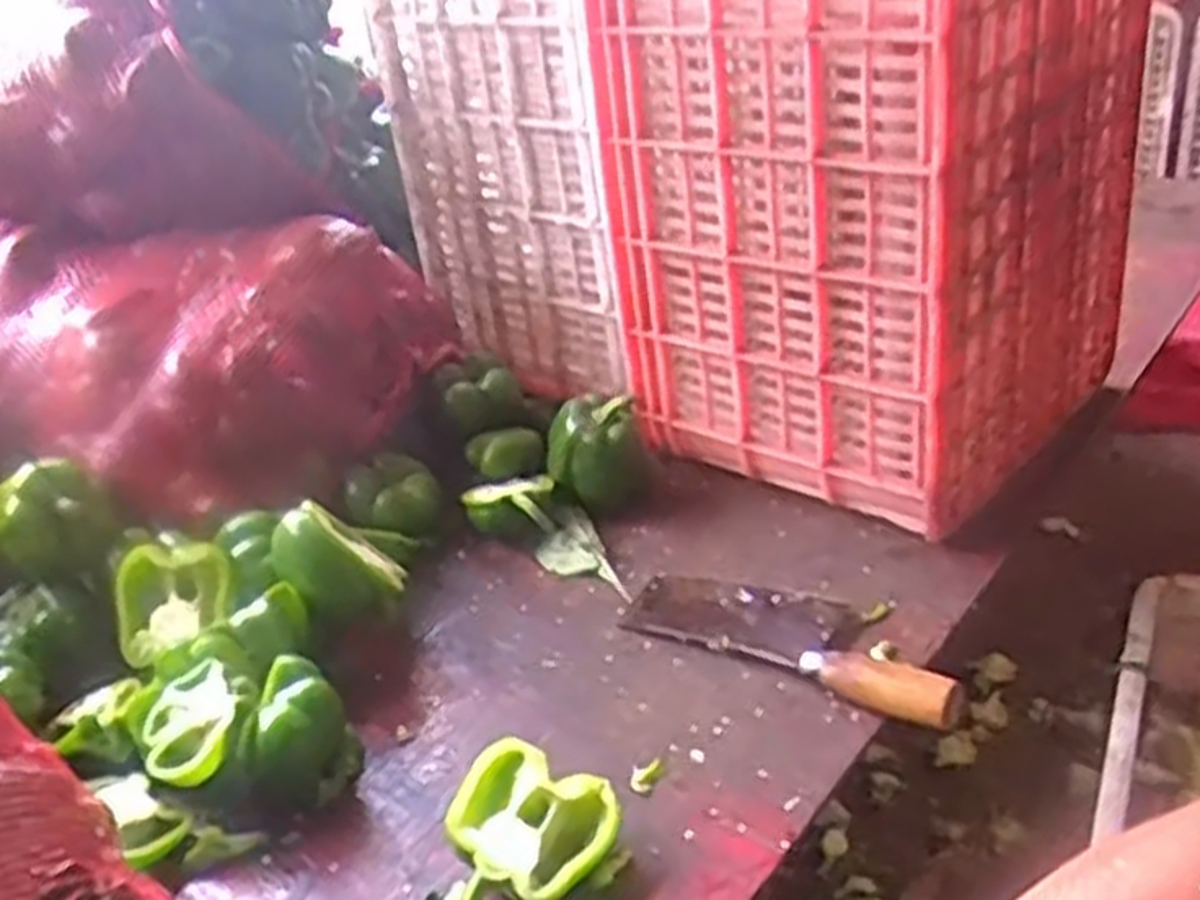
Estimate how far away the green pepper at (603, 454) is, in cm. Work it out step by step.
Endpoints: (599, 394), (598, 513)
Actual size ≈ 9.8 cm
Size in pixels = √((599 − 598)² + (513 − 394)²) = 119 px
Focal length ≈ 1160 px
Distance from the camera = focal length × actual size / size in pixels = 1160 × 9.8 / 119 = 95.5 cm
